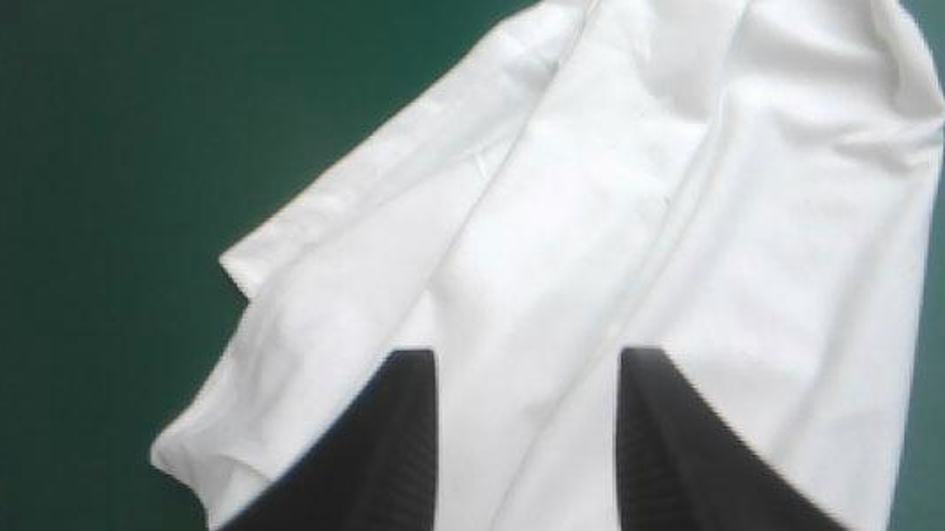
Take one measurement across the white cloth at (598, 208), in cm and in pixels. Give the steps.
Actual size ≈ 25.1 cm
Edge pixels: (325, 171), (925, 254)
Size in the image = √((925 - 325)² + (254 - 171)²) = 606 px
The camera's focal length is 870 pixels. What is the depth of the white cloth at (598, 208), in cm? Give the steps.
Distance from the camera = focal length · actual size / size in the image = 870 · 25.1 / 606 = 36.0 cm
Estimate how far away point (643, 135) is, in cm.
35.9
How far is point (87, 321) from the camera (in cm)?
39.2
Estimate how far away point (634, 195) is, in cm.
34.4
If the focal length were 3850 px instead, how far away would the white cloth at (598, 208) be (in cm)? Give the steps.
Distance from the camera = focal length · actual size / size in the image = 3850 · 25.1 / 606 = 159.5 cm
